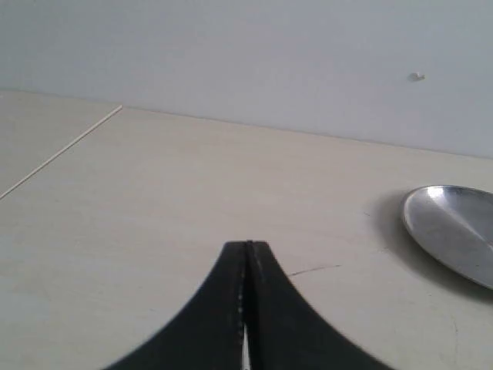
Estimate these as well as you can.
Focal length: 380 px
Which way, and how far, should the hand shift sideways to be centered on the plate at (454, 230)? Use centimetres. Use a full sentence.

To line the gripper up with the plate at (454, 230), it needs to move 25.4 cm right.

Does the TCP fall short of the plate at (454, 230) after 13 cm along its heading? (Y/N)

Y.

